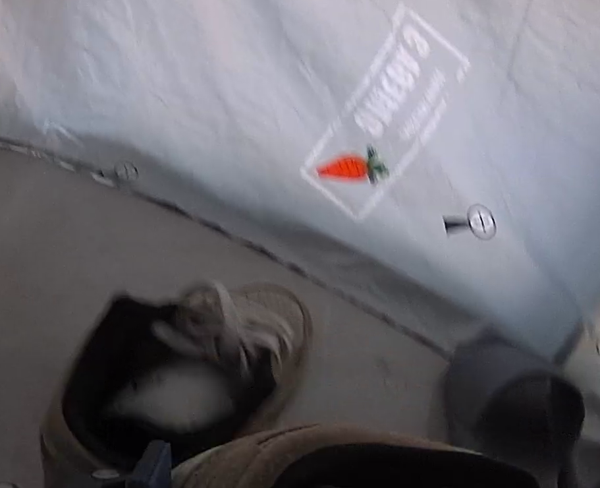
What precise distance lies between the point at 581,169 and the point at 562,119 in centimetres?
4.5

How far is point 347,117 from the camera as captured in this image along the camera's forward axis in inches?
18.97

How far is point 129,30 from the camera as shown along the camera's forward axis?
524 millimetres

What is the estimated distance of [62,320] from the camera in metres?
0.340

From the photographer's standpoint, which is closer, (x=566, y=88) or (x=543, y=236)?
(x=566, y=88)

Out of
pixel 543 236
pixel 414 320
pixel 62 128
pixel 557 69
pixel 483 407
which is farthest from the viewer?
pixel 62 128

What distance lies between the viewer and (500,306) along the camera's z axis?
46.8 centimetres

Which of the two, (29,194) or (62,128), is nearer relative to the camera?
(29,194)

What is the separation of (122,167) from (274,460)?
0.523 metres

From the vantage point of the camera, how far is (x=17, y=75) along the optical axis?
0.559 meters

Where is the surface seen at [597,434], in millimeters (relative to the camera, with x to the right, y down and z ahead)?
(308, 169, 410)

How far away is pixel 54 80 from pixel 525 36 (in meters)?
0.531

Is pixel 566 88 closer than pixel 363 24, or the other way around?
pixel 566 88

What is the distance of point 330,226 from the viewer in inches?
20.68

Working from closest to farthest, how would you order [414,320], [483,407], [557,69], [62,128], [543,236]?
[483,407], [557,69], [543,236], [414,320], [62,128]

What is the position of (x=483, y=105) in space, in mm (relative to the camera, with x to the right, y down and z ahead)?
(162, -125, 406)

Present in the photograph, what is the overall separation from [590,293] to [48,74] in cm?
65.7

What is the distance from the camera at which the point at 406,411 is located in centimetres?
36.4

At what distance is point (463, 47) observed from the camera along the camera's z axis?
39.2 cm

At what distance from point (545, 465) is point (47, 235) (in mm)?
474

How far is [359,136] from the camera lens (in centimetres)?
48.4

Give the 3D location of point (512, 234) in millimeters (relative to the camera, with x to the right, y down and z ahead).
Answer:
(200, -16, 439)

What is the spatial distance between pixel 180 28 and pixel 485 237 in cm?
38.3
